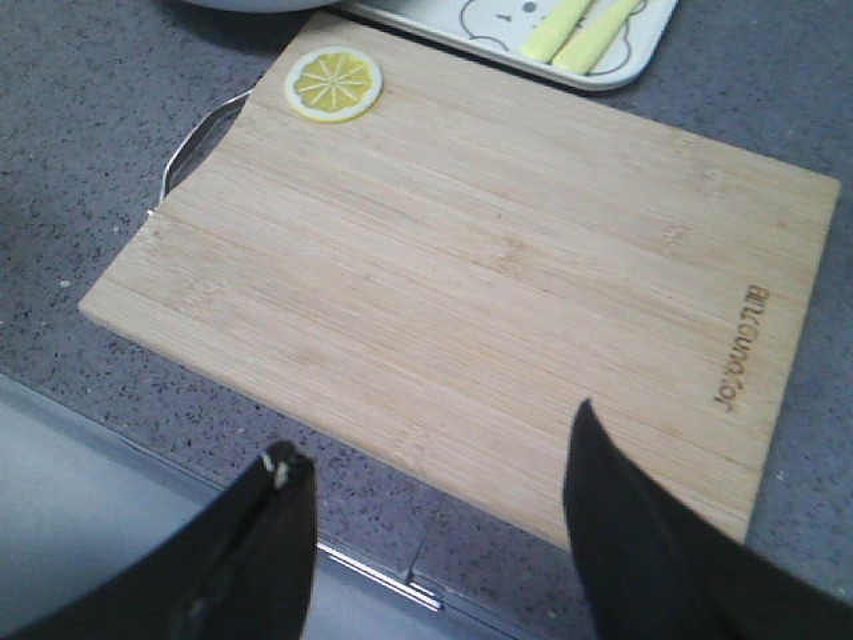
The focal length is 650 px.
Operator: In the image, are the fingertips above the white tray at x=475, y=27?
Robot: no
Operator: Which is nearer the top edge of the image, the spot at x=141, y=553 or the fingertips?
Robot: the fingertips
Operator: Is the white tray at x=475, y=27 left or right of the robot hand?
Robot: right
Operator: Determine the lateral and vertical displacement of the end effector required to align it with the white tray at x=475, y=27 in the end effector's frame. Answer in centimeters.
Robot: right 2.9 centimeters / up 8.9 centimeters
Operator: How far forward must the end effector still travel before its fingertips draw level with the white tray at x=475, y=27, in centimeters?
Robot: 37.7 centimeters
